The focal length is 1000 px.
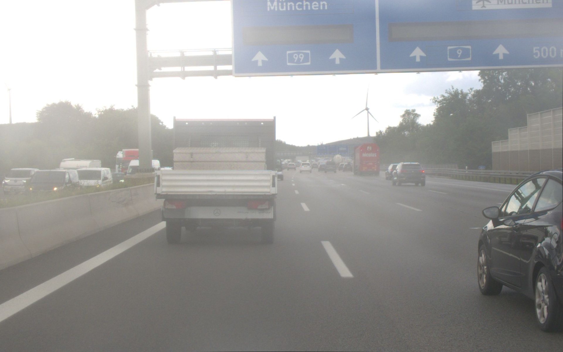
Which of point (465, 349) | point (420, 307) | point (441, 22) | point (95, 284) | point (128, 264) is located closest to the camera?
point (465, 349)

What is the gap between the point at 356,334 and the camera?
910 centimetres

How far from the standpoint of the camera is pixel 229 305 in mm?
10735

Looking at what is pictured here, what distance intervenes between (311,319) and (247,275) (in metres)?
4.04

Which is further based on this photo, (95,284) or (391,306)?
(95,284)

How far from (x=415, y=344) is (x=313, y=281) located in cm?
470

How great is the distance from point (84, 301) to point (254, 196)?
505cm

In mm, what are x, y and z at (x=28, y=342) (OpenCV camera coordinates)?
(-2147, 1443, 8604)

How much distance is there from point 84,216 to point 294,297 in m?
9.34

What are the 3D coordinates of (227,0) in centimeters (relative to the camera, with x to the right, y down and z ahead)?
(-237, -771, 4528)

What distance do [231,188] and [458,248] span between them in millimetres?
4760

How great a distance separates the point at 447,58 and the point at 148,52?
13.8m

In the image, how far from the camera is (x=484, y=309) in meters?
10.6

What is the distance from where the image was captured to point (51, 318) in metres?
9.80

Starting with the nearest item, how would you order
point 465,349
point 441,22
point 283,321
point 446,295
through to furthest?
point 465,349 → point 283,321 → point 446,295 → point 441,22

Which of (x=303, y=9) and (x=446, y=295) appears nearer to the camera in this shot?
(x=446, y=295)

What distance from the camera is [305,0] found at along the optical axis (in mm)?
45280

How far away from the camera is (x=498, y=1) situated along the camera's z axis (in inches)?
1778

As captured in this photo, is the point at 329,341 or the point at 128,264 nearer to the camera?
the point at 329,341

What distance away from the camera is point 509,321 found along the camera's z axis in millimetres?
9959

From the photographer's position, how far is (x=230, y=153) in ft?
57.4

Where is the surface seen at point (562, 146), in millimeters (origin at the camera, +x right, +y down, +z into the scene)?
(22268, -1999, 79017)

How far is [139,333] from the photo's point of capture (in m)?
9.00
